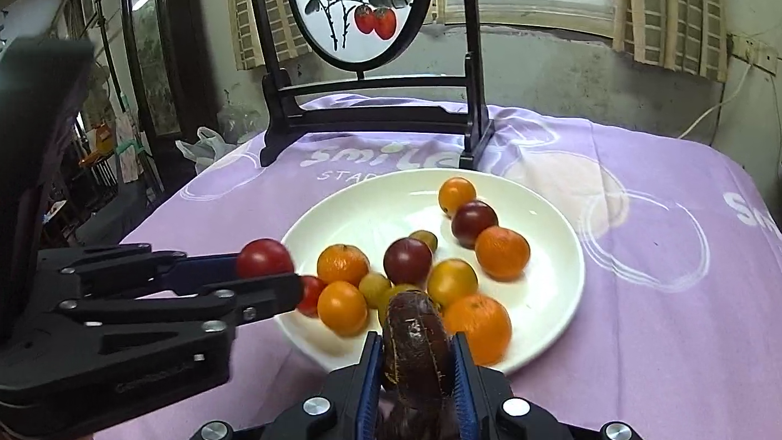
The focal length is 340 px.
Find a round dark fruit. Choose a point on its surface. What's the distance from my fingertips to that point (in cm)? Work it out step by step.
Where the fingertips would meet: pixel (420, 349), depth: about 12.9 cm
Round dark fruit: pixel (475, 216), depth: about 28.6 cm
Forward = object depth - fingertip depth = 28.6 - 12.9 = 15.7 cm
Right of the fingertips: about 4.8 cm
Down from the fingertips: about -6.9 cm
Straight-line distance = sqrt(forward^2 + right^2 + down^2) = sqrt(15.7^2 + 4.8^2 + (-6.9)^2) = 17.8 cm
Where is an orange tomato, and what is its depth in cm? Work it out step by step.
Pixel: (342, 309)
Opposite edges: (328, 326), (358, 290)
Span in the image = sqrt((358 - 328)^2 + (326 - 290)^2) = 47 px
Real span: about 3.4 cm
Depth = focal length * real span / span in the image = 340 * 3.4 / 47 = 24.6 cm
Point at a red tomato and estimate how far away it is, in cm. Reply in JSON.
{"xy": [265, 256], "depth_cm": 15.0}
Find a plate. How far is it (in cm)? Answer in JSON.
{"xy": [376, 211], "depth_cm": 35.6}
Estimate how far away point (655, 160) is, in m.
0.378
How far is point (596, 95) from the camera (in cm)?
85.6
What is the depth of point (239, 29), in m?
0.880
